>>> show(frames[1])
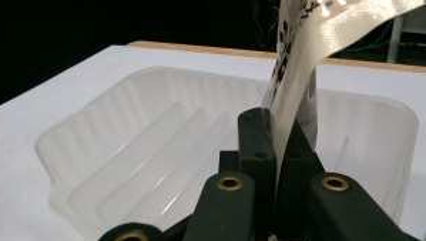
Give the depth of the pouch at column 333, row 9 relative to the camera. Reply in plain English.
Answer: In camera coordinates, the pouch at column 333, row 9 has a depth of 6.9cm.
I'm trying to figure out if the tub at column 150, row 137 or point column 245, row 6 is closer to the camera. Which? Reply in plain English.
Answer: Looking at the tub at column 150, row 137 and point column 245, row 6, what sits nearer the lens is the tub at column 150, row 137.
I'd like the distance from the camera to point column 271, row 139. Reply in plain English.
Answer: Relative to the camera, point column 271, row 139 sits at a depth of 8.7cm.
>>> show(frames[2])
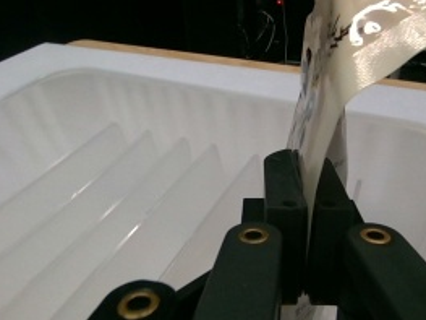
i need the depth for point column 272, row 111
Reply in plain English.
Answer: The range from the camera to point column 272, row 111 is 17.9cm.
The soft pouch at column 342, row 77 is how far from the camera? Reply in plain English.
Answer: In camera coordinates, the soft pouch at column 342, row 77 has a depth of 7.2cm.
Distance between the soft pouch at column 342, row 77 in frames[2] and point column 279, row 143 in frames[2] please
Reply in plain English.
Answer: The vector from the soft pouch at column 342, row 77 in frames[2] to point column 279, row 143 in frames[2] has a length of 11.3cm.
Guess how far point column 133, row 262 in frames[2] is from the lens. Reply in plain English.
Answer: The camera sees point column 133, row 262 in frames[2] at a depth of 18.6cm.
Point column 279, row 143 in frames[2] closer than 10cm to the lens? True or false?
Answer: false
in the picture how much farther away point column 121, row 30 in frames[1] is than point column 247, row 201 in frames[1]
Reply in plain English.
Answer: Compared with point column 247, row 201 in frames[1], point column 121, row 30 in frames[1] is farther from the lens by 136.6cm.
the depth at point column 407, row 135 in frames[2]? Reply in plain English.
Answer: The estimated depth of point column 407, row 135 in frames[2] from the camera is 14.6cm.
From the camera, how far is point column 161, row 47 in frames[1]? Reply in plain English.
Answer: Point column 161, row 47 in frames[1] appears at a camera distance of 61.2cm.
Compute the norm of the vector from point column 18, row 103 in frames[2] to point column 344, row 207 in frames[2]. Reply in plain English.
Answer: Point column 18, row 103 in frames[2] and point column 344, row 207 in frames[2] are 20.3cm apart.
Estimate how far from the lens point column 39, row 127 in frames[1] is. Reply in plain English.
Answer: Looking through the camera, point column 39, row 127 in frames[1] is about 43.3cm away.
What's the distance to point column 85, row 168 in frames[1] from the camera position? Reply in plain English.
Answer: The depth of point column 85, row 168 in frames[1] is 25.6cm.
